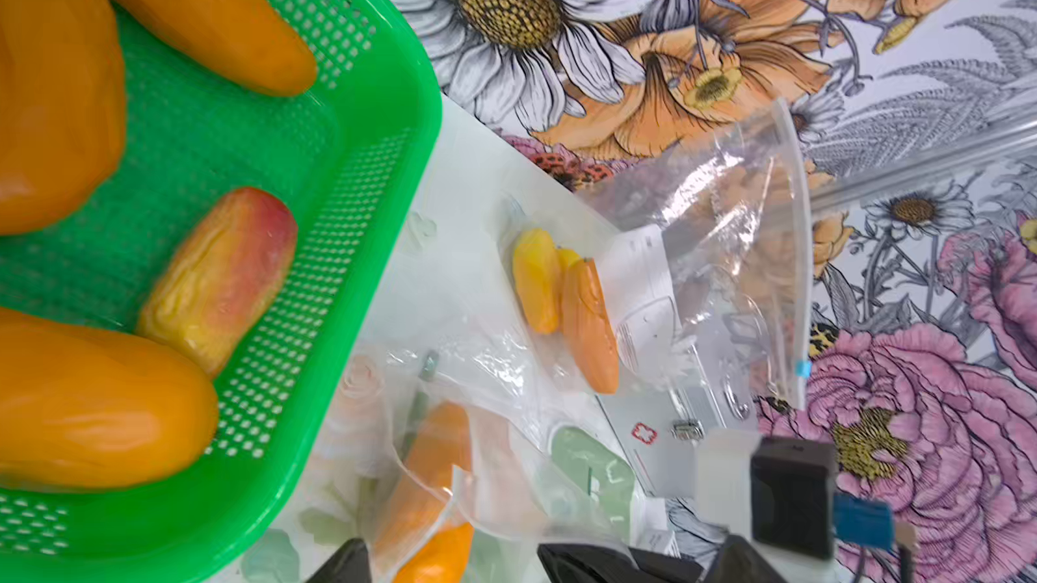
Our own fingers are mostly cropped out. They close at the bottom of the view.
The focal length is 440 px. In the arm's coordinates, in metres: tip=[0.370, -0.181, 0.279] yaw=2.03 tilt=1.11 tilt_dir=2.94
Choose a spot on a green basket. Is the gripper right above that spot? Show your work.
Green basket: pixel (36, 555)
Spot straight below the gripper: (239, 514)
Offset right in the picture ≈ -0.063 m
Offset up in the picture ≈ -0.009 m
Picture right, in the arm's axes = (cos(yaw), sin(yaw)) = (cos(2.03), sin(2.03)) = (-0.443, 0.896)
Picture up, in the arm's axes = (-sin(yaw), cos(yaw)) = (-0.896, -0.443)
Move = offset right · picture right + offset up · picture up = -0.063 · (-0.443, 0.896) + (-0.009) · (-0.896, -0.443) = (0.036, -0.052) m
New position = tip + move = (0.370, -0.181) + (0.036, -0.052) = (0.406, -0.233) m
Distance to move = √(0.036² + (-0.052)²) = 0.063 m
Lined up (within 0.02 m)? 0.063 ≥ 0.02, so no
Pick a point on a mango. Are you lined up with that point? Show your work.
Mango: pixel (218, 287)
Spot straight below the gripper: (239, 514)
Offset right in the picture ≈ -0.018 m
Offset up in the picture ≈ 0.114 m
Picture right, in the arm's axes = (cos(yaw), sin(yaw)) = (cos(2.03), sin(2.03)) = (-0.443, 0.896)
Picture up, in the arm's axes = (-sin(yaw), cos(yaw)) = (-0.896, -0.443)
Move = offset right · picture right + offset up · picture up = -0.018 · (-0.443, 0.896) + 0.114 · (-0.896, -0.443) = (-0.094, -0.067) m
New position = tip + move = (0.370, -0.181) + (-0.094, -0.067) = (0.276, -0.248) m
Distance to move = √((-0.094)² + (-0.067)²) = 0.115 m
Lined up (within 0.02 m)? 0.115 ≥ 0.02, so no
